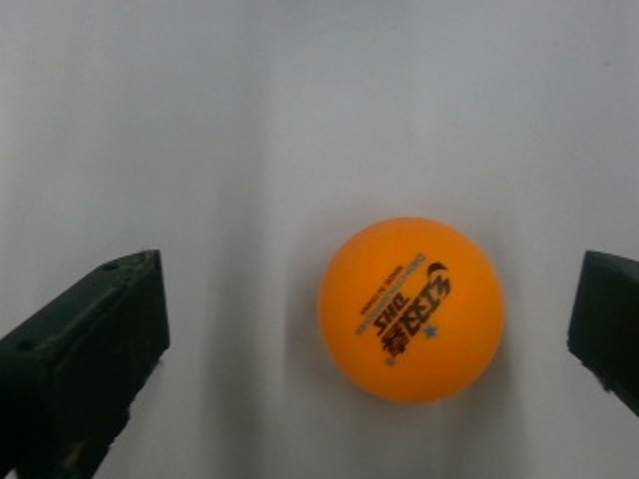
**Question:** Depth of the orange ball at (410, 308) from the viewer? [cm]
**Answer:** 7.9 cm

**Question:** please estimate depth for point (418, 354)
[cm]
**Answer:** 8.0 cm

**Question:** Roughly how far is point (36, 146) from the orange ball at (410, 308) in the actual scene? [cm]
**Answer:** 12.4 cm

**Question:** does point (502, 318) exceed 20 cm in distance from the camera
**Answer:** no

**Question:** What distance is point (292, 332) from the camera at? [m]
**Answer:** 0.120 m

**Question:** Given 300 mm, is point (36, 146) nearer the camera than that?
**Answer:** yes

